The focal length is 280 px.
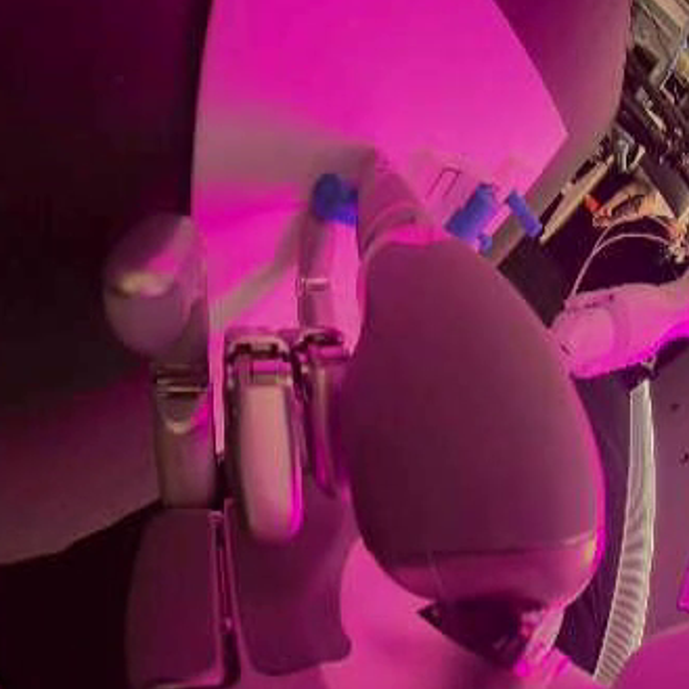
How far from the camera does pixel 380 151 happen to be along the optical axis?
11.4 cm

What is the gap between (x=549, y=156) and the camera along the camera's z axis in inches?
10.39

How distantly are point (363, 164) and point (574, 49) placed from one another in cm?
20.1

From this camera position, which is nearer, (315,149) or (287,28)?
(287,28)

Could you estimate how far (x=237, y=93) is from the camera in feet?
0.208

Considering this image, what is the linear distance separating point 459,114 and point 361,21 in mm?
83

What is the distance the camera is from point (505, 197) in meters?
0.245

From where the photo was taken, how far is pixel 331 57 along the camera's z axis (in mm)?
69

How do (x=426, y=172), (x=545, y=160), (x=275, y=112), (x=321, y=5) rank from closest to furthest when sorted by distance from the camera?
1. (x=321, y=5)
2. (x=275, y=112)
3. (x=426, y=172)
4. (x=545, y=160)

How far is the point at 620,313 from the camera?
1.040 feet

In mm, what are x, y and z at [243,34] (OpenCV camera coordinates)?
(-28, -62, 51)

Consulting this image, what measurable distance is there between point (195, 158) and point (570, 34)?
23.8 centimetres

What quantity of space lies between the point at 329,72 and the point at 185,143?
0.049m

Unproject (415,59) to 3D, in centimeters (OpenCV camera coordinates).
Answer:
(2.6, -8.8, 8.3)

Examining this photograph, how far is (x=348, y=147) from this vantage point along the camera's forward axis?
0.103 meters

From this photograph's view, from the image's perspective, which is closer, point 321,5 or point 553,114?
point 321,5

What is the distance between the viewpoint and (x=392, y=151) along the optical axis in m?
0.118

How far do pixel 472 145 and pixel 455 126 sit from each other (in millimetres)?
33

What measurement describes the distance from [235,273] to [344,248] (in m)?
0.065

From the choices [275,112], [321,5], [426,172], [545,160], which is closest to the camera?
[321,5]

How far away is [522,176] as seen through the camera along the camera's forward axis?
0.826 feet

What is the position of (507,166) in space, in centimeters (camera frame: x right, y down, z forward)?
(14.6, -12.6, 20.4)

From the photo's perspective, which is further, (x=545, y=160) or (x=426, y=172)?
(x=545, y=160)
